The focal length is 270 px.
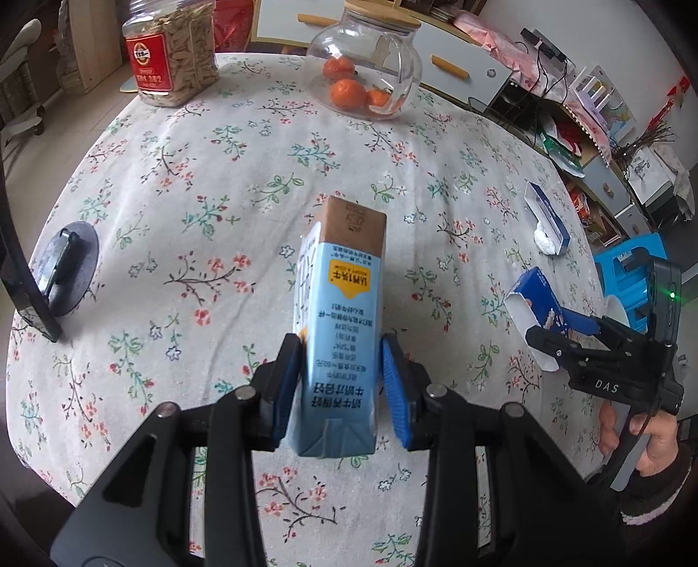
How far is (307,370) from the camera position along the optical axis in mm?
97

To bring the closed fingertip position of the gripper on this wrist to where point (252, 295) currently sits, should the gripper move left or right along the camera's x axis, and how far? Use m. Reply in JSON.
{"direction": "left", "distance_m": 0.054}

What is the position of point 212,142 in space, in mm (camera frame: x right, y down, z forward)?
(-115, -119, 204)

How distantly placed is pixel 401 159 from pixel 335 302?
0.20 metres

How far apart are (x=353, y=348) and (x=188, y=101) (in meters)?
0.31

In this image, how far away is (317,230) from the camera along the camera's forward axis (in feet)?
0.40

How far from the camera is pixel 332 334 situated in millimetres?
103

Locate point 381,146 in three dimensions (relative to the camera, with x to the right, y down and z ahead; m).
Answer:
(0.044, -0.130, 0.249)

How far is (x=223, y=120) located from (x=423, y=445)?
11.44 inches

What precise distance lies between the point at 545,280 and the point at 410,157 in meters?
0.19

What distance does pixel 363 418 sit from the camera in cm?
9.4

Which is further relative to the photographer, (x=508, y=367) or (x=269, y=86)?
(x=269, y=86)

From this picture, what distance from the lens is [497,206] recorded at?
27.2cm

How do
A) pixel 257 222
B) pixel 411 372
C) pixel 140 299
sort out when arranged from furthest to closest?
pixel 257 222 > pixel 140 299 > pixel 411 372

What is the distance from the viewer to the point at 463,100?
648 mm

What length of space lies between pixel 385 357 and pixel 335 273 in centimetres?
4.0

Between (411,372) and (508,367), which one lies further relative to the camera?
(508,367)

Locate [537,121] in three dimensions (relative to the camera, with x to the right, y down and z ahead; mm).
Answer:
(811, -623, 732)

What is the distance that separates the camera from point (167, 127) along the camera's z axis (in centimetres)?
20.3

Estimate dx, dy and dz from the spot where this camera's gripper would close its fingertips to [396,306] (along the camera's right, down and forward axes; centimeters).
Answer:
(4.1, -1.2, 5.2)

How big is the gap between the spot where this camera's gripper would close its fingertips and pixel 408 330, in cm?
6.8

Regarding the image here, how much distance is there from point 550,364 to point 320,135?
1.049ft

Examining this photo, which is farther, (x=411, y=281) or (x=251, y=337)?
(x=411, y=281)

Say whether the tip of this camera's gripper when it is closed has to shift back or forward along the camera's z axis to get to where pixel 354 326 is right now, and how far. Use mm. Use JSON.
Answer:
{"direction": "back", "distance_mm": 24}

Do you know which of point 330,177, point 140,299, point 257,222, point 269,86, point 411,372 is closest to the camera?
point 411,372

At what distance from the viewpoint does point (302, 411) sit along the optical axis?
9.1cm

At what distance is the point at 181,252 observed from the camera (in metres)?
0.16
